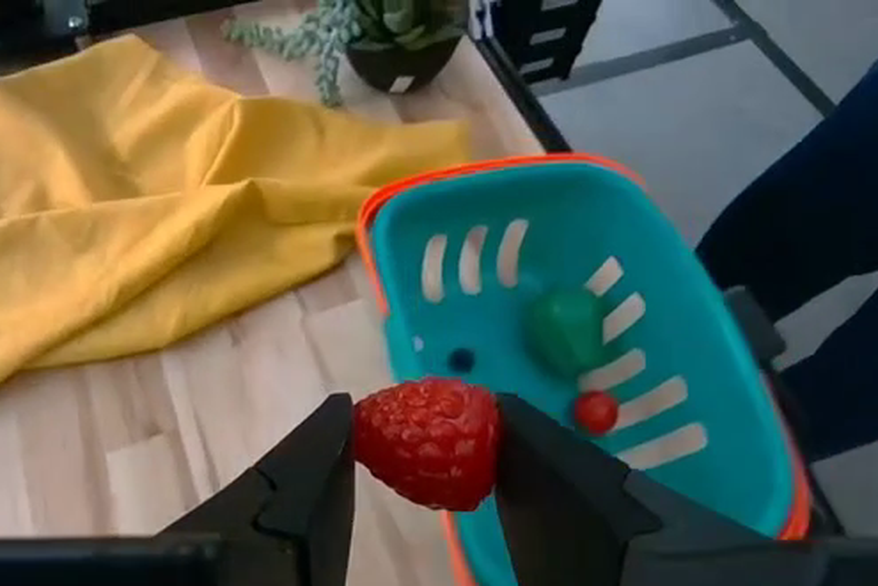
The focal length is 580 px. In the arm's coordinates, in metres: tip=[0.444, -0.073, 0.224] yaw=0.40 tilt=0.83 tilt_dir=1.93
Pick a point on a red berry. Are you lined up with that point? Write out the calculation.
Red berry: at (426, 441)
Where the gripper would land if it went straight down: (432, 424)
Offset right in the image: about -0.003 m
Offset up in the image: about -0.006 m
Image right, in the arm's axes = (cos(yaw), sin(yaw)) = (cos(0.40), sin(0.40)) = (0.921, 0.389)
Image up, in the arm's axes = (-sin(yaw), cos(yaw)) = (-0.389, 0.921)
Move = offset right * image right + offset up * image up = -0.003 * (0.921, 0.389) + (-0.006) * (-0.389, 0.921) = (0.000, -0.007) m
New position = tip + move = (0.444, -0.073) + (0.000, -0.007) = (0.444, -0.080) m
Distance to move = sqrt(0.000^2 + (-0.007)^2) = 0.007 m
Lined up (within 0.02 m)? 0.007 < 0.02, so yes
